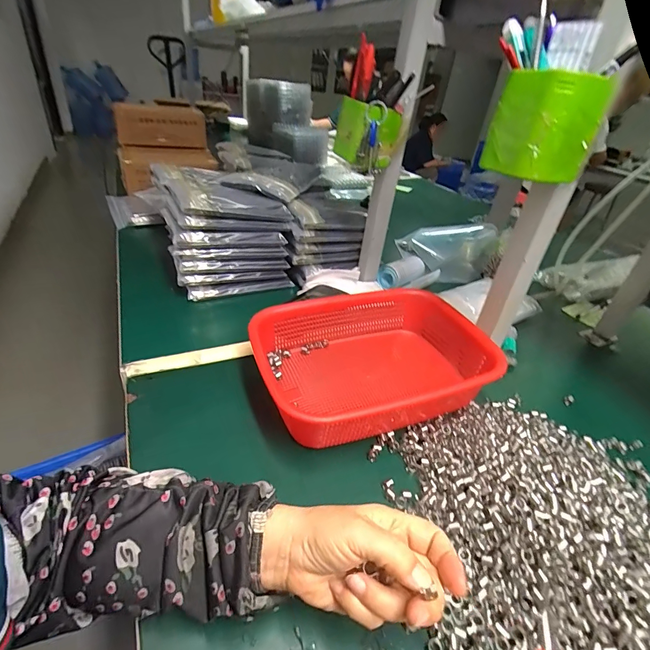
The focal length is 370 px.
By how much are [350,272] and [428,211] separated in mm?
918

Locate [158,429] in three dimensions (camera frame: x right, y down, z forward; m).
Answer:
(-0.187, 0.117, 0.418)

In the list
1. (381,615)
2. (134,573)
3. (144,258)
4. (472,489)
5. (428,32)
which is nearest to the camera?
(381,615)

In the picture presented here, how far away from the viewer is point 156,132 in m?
1.27

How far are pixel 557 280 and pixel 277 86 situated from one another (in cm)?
177.8

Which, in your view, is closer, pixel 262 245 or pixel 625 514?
pixel 625 514

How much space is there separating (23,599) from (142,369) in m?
0.28

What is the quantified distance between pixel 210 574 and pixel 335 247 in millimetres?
576

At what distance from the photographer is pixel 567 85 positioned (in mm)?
293

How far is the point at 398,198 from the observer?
1.53 meters

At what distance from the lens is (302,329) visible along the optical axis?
0.54 meters

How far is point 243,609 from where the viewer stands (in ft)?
0.79

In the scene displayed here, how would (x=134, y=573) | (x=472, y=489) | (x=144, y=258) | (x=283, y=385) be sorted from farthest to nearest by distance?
(x=144, y=258) → (x=283, y=385) → (x=472, y=489) → (x=134, y=573)

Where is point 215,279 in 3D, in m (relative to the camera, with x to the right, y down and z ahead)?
(-0.192, -0.080, 0.653)

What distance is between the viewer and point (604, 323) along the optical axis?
673 millimetres

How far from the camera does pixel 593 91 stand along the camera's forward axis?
0.973 ft

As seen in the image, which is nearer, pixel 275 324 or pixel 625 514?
pixel 625 514

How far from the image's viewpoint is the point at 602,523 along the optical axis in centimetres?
32.3

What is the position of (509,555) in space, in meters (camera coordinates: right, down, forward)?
(0.155, 0.194, 0.314)

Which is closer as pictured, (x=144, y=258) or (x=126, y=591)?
(x=126, y=591)

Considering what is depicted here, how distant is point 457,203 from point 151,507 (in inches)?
59.29

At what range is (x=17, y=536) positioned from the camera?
236mm

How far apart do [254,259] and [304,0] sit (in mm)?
642
